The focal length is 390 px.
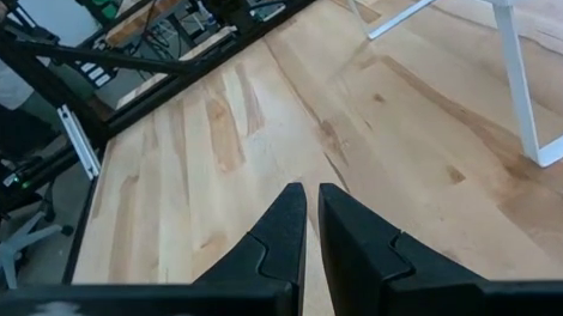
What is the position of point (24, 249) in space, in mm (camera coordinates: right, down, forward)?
(-1637, 583, 2488)

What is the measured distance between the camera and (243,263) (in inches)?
2.51

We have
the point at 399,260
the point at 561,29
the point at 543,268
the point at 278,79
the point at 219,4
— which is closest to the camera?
the point at 399,260

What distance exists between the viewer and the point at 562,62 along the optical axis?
1.139 feet

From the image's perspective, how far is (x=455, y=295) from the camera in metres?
0.041

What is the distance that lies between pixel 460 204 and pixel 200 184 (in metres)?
0.320

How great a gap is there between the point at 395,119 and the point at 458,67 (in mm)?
89

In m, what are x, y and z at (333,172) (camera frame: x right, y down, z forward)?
(0.054, 0.015, 0.404)

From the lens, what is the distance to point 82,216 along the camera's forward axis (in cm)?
63.1

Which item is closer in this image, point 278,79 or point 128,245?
point 128,245

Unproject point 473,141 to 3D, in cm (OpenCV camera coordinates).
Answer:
(16.9, -1.4, 34.0)

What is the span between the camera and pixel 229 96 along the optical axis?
2.113 feet

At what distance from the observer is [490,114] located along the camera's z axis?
351mm

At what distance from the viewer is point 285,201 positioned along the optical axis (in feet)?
0.300

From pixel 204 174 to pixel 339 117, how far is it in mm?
197

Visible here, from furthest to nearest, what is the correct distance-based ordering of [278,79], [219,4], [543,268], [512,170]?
1. [219,4]
2. [278,79]
3. [512,170]
4. [543,268]

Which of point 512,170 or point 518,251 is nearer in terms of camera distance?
point 518,251

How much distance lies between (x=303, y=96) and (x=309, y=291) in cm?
28.0

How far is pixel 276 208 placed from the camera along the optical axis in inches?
3.43

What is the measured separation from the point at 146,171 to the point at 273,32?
34.7 cm

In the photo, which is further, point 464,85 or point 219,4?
point 219,4

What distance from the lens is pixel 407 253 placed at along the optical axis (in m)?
0.067

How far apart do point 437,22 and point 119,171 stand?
54.7cm
